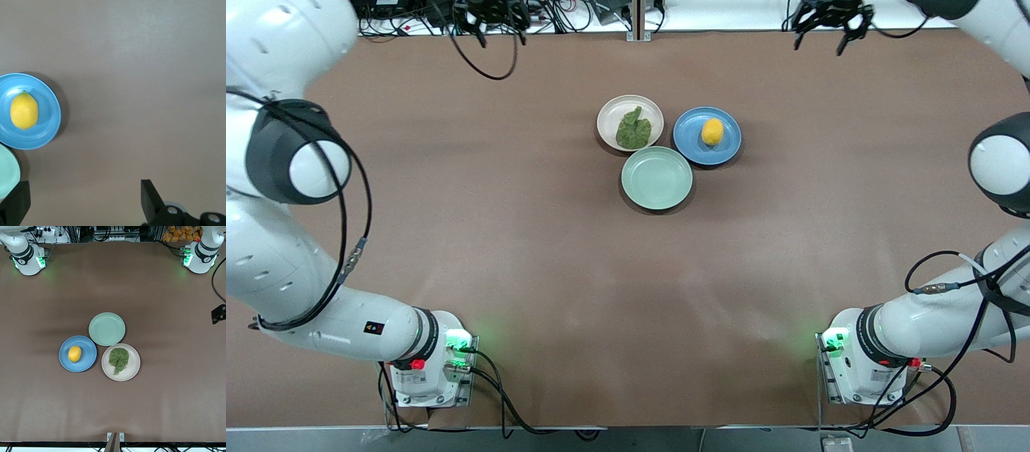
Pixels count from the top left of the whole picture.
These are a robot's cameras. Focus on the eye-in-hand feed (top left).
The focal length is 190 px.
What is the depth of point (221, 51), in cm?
43.7
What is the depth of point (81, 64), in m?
0.45
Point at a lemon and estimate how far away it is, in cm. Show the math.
Location: (24, 110)
Endpoints: (24, 91), (24, 129)
Size in pixels = 129 - 91 = 38 px
Real size: about 9.1 cm
Distance from the camera = focal length * real size / size in pixels = 190 * 9.1 / 38 = 45.5 cm
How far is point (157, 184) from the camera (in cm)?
55.0
